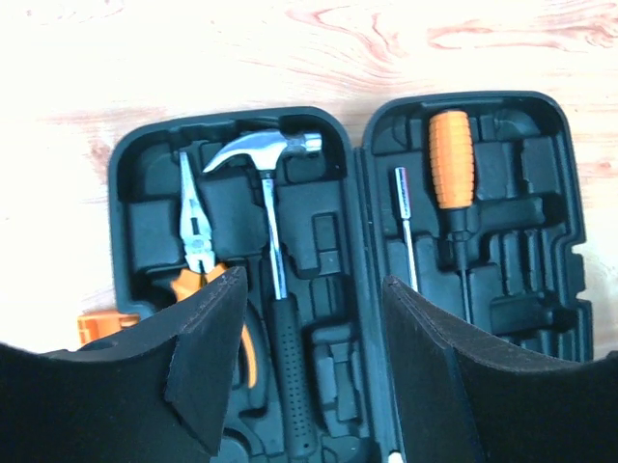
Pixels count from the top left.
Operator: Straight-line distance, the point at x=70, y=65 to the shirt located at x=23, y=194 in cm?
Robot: This photo doesn't show any shirt.
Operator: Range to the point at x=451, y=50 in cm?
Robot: 27.2 centimeters
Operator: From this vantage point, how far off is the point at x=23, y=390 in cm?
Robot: 4.1 centimeters
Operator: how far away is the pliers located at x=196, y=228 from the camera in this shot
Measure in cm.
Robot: 22.6 centimeters
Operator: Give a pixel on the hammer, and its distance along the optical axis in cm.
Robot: x=275, y=242, 23.0 centimeters
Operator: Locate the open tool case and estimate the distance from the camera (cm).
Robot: x=333, y=236, 23.7 centimeters
